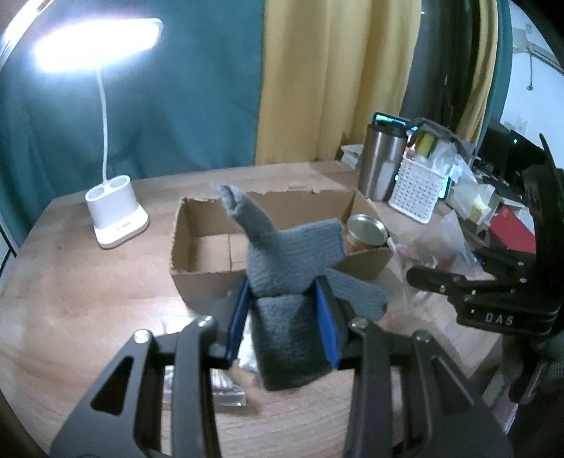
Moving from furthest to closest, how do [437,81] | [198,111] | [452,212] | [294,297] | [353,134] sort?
[437,81], [353,134], [198,111], [452,212], [294,297]

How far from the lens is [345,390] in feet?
0.522

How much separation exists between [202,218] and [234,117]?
0.897ft

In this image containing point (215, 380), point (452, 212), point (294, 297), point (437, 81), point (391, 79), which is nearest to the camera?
point (294, 297)

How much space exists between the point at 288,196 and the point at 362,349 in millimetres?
249

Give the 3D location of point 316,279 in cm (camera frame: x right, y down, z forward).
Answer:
(1.7, 2.8, 11.4)

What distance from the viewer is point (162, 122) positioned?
0.364 m

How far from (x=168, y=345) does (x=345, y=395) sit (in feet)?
0.588

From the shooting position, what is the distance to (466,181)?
34.4 cm

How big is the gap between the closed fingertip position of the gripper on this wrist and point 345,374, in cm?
13.4

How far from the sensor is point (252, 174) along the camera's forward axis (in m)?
0.485

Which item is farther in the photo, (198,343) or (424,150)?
(424,150)

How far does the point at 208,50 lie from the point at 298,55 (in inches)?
7.40

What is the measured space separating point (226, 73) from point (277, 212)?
1.033 feet

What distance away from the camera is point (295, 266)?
0.111 metres

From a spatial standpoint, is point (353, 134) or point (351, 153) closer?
point (351, 153)

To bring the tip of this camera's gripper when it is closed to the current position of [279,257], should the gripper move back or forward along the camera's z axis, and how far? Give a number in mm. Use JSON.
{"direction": "back", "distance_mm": 21}

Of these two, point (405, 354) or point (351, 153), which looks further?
point (351, 153)

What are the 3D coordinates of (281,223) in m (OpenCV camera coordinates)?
(-0.005, -0.007, 0.316)

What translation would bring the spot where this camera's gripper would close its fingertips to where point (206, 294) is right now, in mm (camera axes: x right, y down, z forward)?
(-83, 36, 80)

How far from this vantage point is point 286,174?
1.639 feet

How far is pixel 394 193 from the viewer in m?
0.404

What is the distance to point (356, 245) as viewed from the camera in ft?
0.782

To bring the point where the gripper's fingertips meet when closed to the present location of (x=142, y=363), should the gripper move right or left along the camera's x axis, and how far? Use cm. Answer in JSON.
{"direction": "left", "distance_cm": 4.6}

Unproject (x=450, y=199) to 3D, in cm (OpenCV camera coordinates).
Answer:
(40.1, -6.9, 40.6)

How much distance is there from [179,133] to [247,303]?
43.6 centimetres

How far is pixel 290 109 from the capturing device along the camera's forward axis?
443mm
